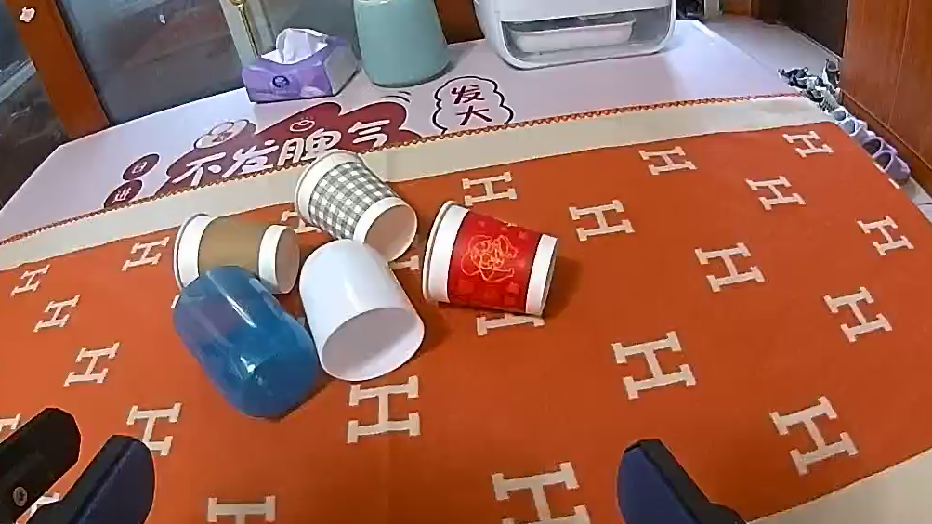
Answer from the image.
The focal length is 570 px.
- If only the right half of the picture were blacked out, would the blue plastic cup at (245, 344) be mostly blacked out too?
- no
- From the camera, which is not to the right of the other, the brown paper cup at (236, 251) or the red cup at (487, 260)?
- the brown paper cup
- If the image were rotated by two quarter turns, would the blue plastic cup at (245, 344) sit on the right or left?
- right
- Of left or right, which half of the picture lacks the brown paper cup at (236, 251)?
- right
